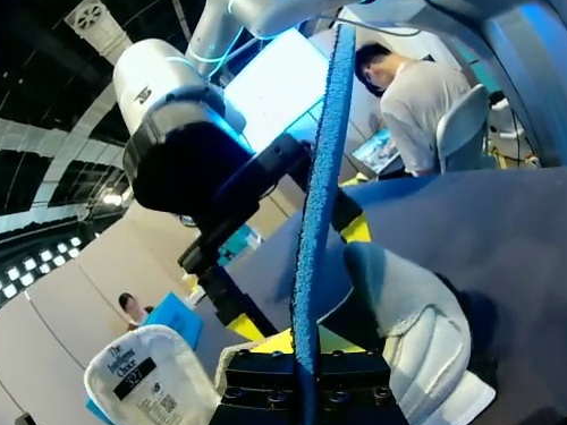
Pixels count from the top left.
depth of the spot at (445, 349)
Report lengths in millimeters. Around 72 millimeters.
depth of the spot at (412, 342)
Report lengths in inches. That's 3 inches.
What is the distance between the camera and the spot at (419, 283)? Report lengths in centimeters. It's 9 centimeters away.
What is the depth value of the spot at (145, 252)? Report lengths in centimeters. It's roughly 245 centimeters from the lens.
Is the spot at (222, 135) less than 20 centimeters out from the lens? Yes.
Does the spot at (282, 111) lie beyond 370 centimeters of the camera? No.
